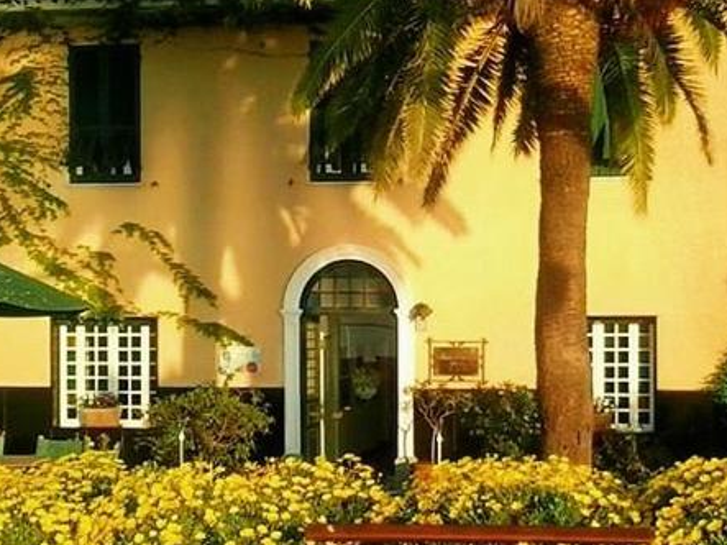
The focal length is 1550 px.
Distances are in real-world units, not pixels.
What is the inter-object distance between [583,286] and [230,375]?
7.55m

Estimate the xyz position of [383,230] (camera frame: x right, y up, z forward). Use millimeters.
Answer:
(253, 529, 19606)

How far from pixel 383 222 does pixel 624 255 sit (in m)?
3.07

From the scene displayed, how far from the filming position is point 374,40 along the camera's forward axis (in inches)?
582

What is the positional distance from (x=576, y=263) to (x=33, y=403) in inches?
380

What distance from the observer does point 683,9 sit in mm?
13944

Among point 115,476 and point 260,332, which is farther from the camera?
point 260,332

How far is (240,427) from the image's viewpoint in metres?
18.7

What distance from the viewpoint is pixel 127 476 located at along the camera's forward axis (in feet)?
29.9

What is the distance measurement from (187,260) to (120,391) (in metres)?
1.92

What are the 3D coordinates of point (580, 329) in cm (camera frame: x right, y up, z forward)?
(185, -48, 1311)

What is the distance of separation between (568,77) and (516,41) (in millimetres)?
1769

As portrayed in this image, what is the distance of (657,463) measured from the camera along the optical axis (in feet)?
60.0

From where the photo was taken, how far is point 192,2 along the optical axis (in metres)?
19.2

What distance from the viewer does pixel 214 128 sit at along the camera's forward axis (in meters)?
20.1

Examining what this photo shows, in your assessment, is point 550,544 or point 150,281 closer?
point 550,544

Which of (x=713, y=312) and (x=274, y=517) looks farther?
(x=713, y=312)

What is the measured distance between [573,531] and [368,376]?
13.4 m

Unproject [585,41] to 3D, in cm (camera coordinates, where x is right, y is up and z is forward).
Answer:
(190, 198, 1319)

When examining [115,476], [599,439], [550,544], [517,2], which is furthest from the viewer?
[599,439]

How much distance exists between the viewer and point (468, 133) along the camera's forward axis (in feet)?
52.1

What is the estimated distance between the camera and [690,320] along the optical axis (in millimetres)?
18725

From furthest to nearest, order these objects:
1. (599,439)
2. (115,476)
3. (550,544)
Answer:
(599,439), (115,476), (550,544)
